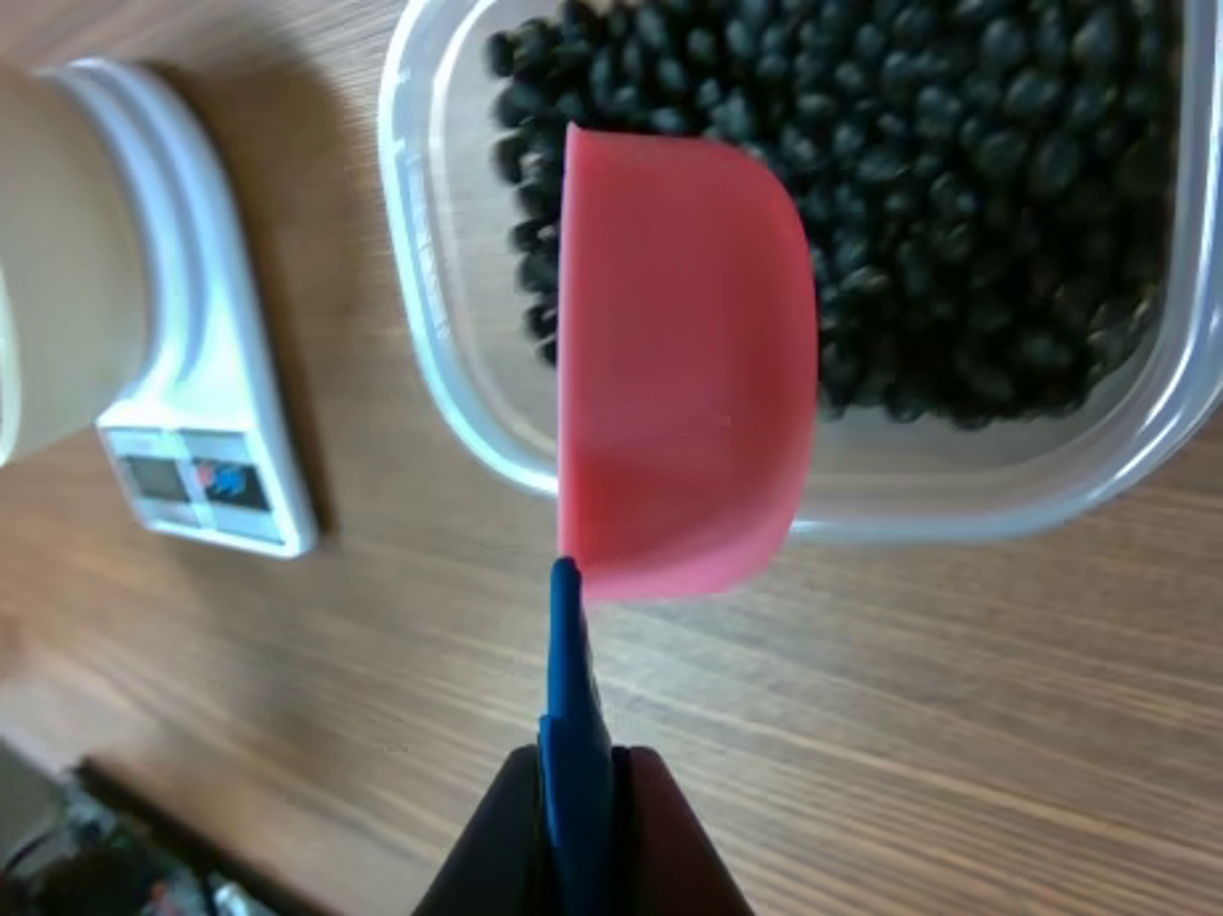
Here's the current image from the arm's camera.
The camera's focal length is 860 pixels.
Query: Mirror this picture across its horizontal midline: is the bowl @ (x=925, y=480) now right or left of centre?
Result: right
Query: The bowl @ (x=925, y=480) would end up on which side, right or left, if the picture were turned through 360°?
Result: right
